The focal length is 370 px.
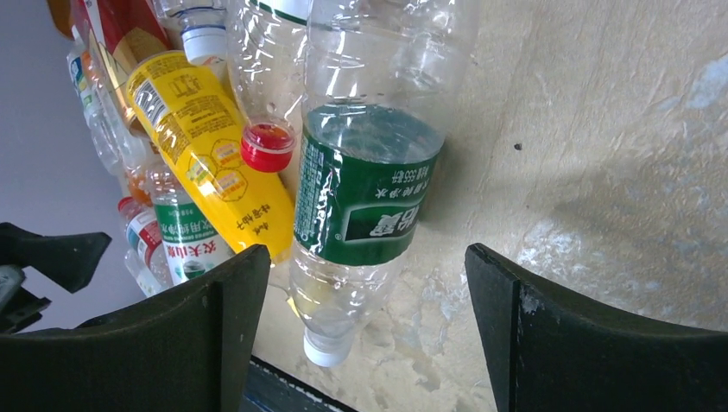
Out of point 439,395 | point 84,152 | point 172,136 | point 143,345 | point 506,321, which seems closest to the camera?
point 143,345

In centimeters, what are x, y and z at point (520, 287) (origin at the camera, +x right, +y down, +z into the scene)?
(4.1, 2.1, 9.6)

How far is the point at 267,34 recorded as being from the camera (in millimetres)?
165

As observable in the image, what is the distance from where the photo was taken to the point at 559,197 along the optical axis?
149 mm

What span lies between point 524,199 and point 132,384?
149mm

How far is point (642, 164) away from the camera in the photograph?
0.13 m

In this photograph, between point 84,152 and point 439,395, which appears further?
point 84,152

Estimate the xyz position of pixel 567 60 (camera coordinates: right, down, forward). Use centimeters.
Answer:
(7.5, -5.3, 13.4)

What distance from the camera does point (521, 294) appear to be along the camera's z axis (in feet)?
0.31

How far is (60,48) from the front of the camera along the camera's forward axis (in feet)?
2.33

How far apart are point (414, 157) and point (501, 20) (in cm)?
6.5

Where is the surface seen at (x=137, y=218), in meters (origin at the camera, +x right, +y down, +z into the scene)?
(-0.294, 0.016, 0.485)

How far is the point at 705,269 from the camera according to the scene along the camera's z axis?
121mm

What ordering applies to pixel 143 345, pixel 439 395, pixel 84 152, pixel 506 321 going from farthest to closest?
pixel 84 152, pixel 439 395, pixel 506 321, pixel 143 345

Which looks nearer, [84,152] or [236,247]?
[236,247]

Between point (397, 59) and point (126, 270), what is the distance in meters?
0.82

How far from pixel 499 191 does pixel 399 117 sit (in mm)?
58

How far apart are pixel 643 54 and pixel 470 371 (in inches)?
6.75

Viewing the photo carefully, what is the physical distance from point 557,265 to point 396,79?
4.04 inches

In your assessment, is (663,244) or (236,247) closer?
(663,244)

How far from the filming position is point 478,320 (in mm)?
132

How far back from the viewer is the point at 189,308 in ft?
0.28

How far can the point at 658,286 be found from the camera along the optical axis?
5.18 inches
